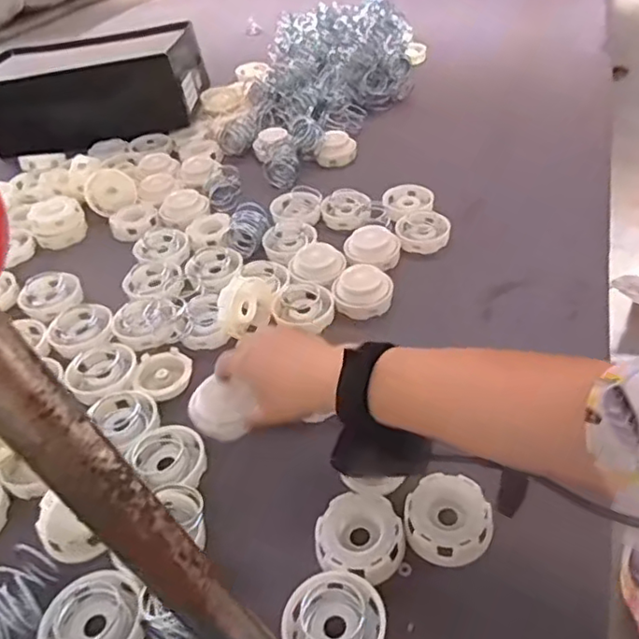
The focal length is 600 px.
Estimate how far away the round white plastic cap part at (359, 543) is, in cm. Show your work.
Opposite edges: (367, 490), (368, 582)
Physical span ≈ 6.7 cm
Apparent span = √((368 - 367)² + (582 - 490)²) = 92 px
Distance = focal length · physical span / apparent span = 600 · 6.7 / 92 = 43.7 cm
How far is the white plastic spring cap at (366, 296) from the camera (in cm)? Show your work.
Opposite edges: (331, 292), (393, 292)
Physical span ≈ 6.9 cm
Apparent span = 393 - 331 = 62 px
Distance = focal length · physical span / apparent span = 600 · 6.9 / 62 = 66.8 cm
